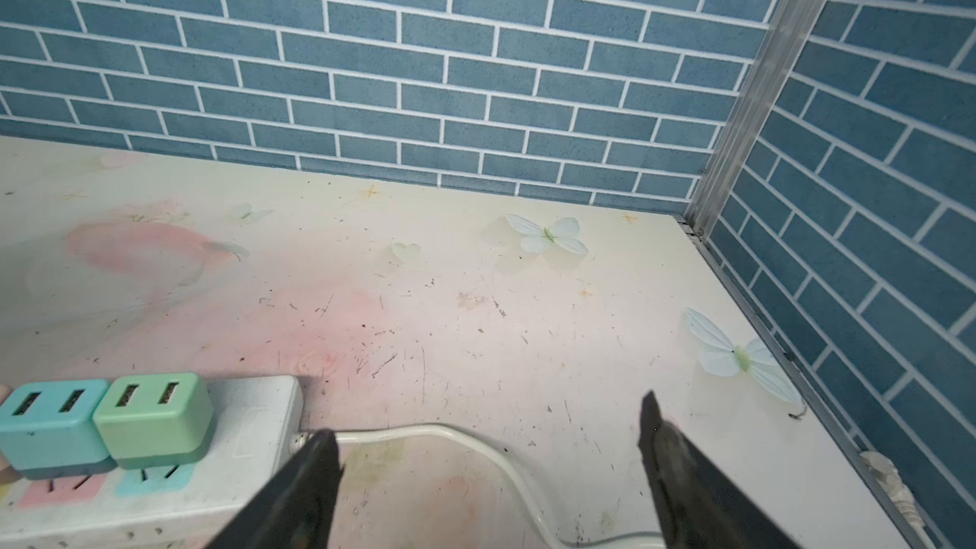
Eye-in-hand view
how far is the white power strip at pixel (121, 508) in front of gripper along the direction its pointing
56 millimeters along the approach axis.
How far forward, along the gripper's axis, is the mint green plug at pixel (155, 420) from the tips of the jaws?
Roughly 71 millimeters ahead of the tips.
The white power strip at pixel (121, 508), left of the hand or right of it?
For the white power strip at pixel (121, 508), it's left.
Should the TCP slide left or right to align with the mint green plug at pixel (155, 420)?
Should be left.
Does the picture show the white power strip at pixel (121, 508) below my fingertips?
Yes.
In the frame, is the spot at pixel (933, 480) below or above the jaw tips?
The spot at pixel (933, 480) appears below the jaw tips in the frame.
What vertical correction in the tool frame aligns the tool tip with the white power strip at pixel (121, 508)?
In the gripper's own frame, the vertical correction needed to align with the white power strip at pixel (121, 508) is 125 millimeters down.
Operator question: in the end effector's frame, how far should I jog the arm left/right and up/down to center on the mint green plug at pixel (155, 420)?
The in-plane displacement from the gripper axis to the mint green plug at pixel (155, 420) amounts to 167 millimeters left and 82 millimeters down.
